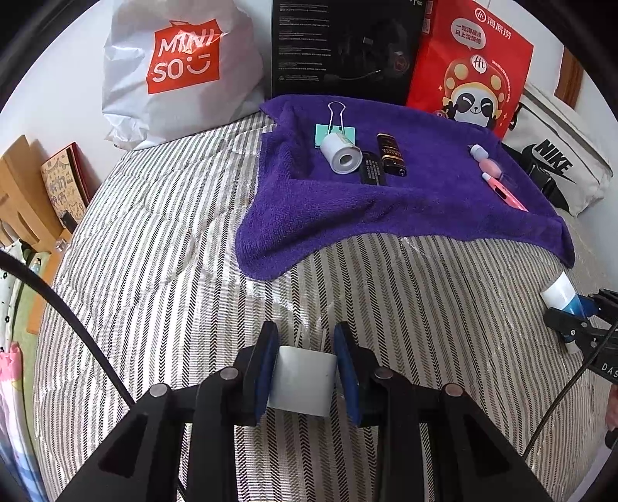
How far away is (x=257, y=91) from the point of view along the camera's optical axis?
0.858ft

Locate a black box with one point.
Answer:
(343,46)

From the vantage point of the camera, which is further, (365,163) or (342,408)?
(365,163)

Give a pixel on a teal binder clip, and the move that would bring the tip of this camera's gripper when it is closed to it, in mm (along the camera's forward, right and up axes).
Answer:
(335, 126), offset (83, 32, 182)

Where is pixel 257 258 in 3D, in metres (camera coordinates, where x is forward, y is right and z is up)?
(0.141, -0.029, 0.006)

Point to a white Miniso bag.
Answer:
(181,69)

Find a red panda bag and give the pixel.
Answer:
(471, 65)

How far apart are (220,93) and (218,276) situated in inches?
9.08

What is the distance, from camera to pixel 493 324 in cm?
12.8

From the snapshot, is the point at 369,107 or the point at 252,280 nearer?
the point at 252,280

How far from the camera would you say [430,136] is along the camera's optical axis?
0.264 m

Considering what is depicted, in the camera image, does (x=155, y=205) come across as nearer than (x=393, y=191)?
No

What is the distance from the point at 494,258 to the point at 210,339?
22.9cm

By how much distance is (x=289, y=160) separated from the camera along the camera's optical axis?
150mm

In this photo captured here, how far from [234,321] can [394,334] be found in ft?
0.302

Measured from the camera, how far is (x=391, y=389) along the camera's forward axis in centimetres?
6.8

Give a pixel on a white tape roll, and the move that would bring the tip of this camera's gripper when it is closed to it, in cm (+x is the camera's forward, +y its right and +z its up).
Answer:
[342,152], offset (4.9, 3.1, 13.1)

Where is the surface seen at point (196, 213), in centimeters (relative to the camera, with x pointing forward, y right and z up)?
(17.4, -8.8, 4.4)

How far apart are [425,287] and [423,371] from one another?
5.6 cm

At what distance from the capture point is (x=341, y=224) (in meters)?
0.150

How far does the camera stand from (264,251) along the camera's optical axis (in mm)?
139

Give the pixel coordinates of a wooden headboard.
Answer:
[19,193]

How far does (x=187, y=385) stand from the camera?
105 mm
